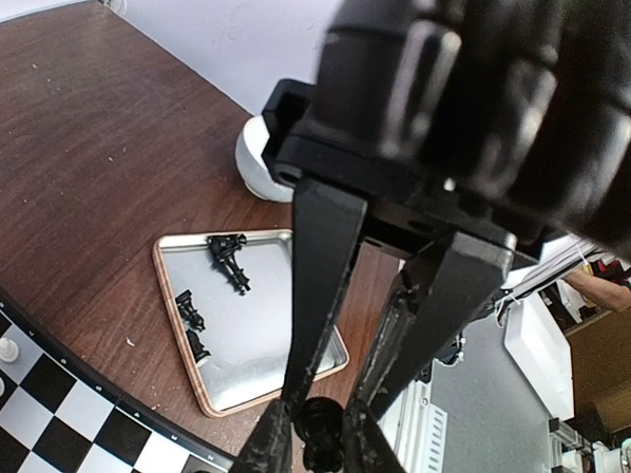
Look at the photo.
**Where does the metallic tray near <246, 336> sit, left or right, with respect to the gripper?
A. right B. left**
B

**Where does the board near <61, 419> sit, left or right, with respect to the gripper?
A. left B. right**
A

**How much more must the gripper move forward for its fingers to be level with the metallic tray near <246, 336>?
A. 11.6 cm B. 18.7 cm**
B

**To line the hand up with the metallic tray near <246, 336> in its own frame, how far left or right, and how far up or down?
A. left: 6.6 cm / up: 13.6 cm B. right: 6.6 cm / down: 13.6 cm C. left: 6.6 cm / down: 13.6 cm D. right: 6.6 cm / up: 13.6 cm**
C

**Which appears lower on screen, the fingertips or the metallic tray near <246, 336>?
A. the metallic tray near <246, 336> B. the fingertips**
B

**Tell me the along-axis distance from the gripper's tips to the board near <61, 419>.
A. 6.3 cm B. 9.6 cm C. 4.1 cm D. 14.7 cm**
C

